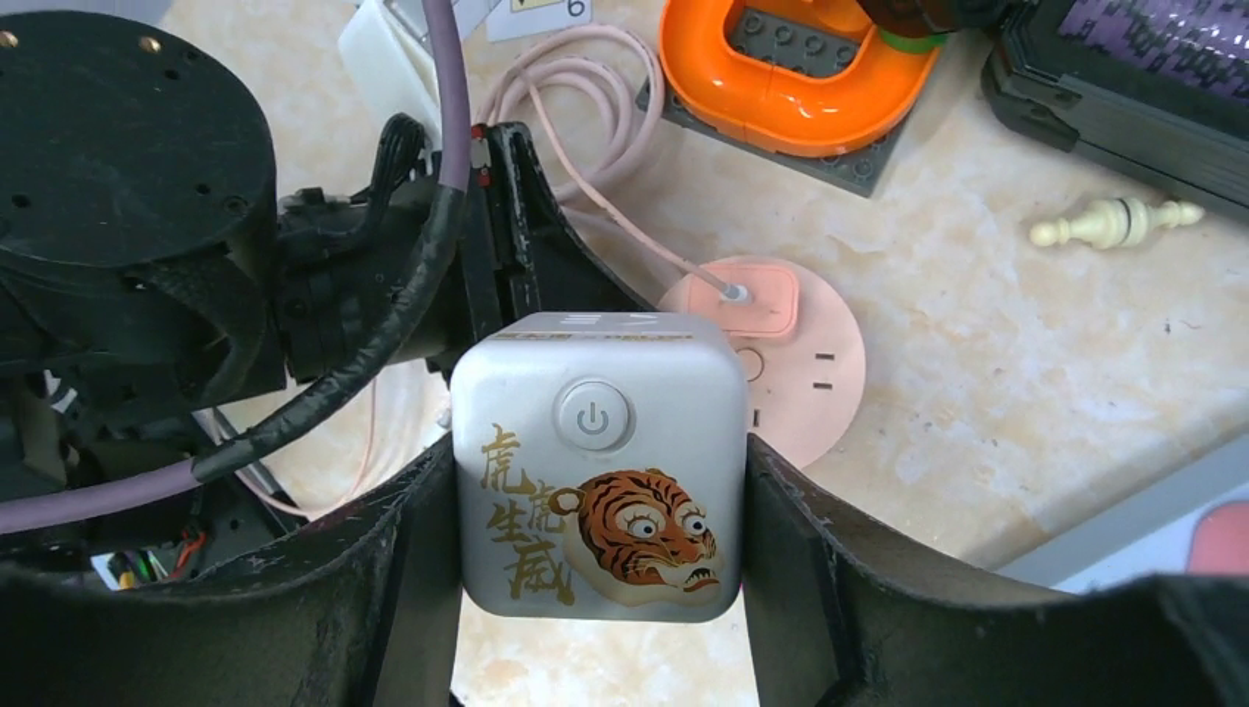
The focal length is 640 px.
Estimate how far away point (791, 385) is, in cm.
27.6
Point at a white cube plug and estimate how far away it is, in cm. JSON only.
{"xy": [597, 398], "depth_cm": 11.4}
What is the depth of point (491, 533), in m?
0.120
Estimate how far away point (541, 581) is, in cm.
12.0
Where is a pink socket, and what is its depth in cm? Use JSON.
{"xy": [818, 391], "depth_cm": 27.6}
